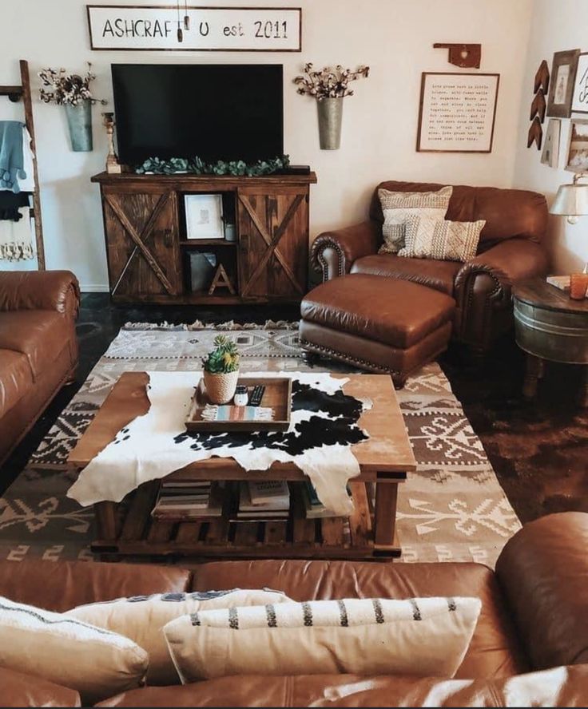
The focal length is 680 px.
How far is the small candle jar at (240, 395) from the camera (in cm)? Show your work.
Opposite edges: (240, 384), (240, 406)
Physical size ~ 8.0 cm
Size in pixels = 406 - 384 = 22 px
Depth = focal length * physical size / size in pixels = 680 * 8.0 / 22 = 247.3 cm
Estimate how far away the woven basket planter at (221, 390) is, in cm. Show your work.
Opposite edges: (203, 380), (237, 380)
Physical size ~ 12.6 cm
Size in pixels = 237 - 203 = 34 px
Depth = focal length * physical size / size in pixels = 680 * 12.6 / 34 = 252.0 cm
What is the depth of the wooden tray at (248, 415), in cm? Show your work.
Opposite edges: (191, 405), (291, 405)
Physical size ~ 36.0 cm
Size in pixels = 291 - 191 = 100 px
Depth = focal length * physical size / size in pixels = 680 * 36.0 / 100 = 244.8 cm
